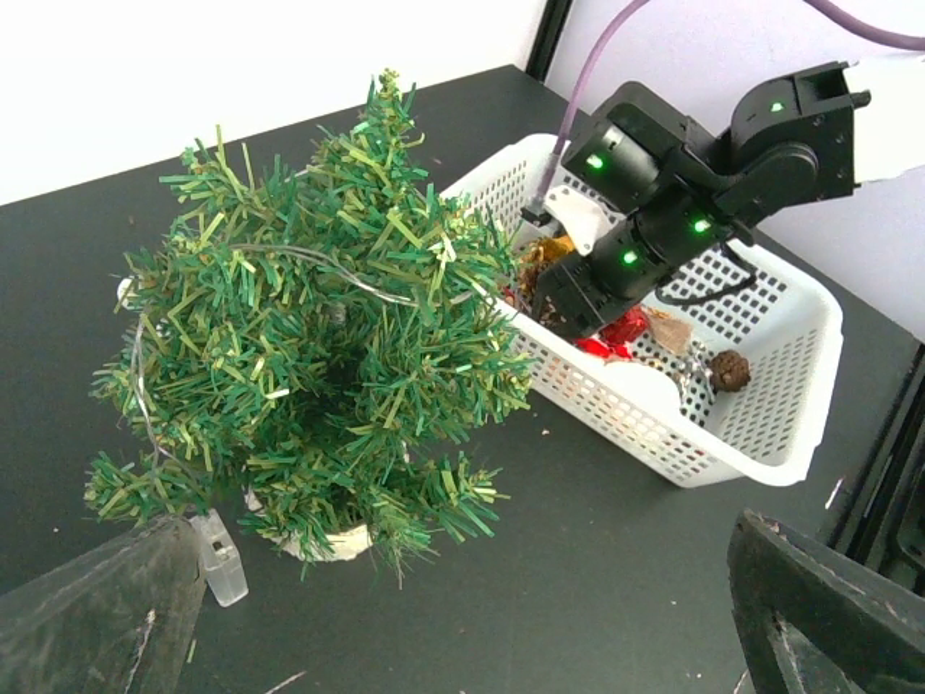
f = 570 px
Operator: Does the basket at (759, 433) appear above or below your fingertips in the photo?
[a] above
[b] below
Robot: [a] above
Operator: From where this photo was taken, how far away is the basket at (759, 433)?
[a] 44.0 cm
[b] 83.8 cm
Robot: [a] 44.0 cm
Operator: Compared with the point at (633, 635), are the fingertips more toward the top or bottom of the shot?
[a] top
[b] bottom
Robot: [a] top
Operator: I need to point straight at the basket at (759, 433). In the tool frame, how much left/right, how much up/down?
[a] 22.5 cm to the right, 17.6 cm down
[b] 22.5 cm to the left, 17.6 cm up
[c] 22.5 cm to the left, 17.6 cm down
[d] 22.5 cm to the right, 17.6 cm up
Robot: [a] 22.5 cm to the right, 17.6 cm down
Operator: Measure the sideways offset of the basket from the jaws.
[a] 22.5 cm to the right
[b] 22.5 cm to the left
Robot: [a] 22.5 cm to the right
